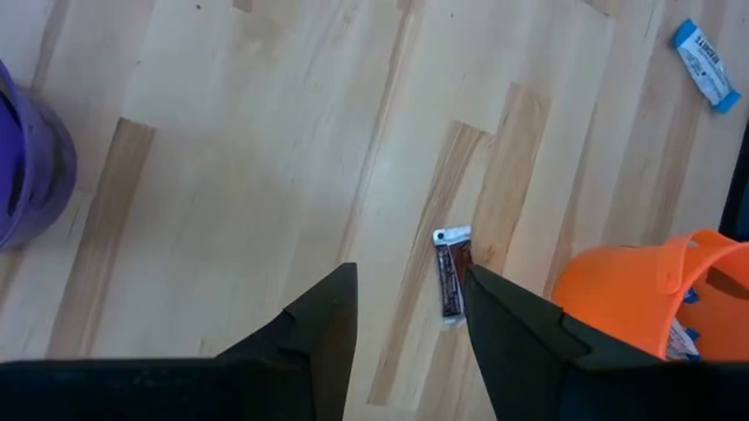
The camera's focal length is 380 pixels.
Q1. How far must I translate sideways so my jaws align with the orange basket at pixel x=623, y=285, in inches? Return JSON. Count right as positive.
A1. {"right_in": 6.4}

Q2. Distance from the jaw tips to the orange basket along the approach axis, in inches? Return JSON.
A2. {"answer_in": 5.4}

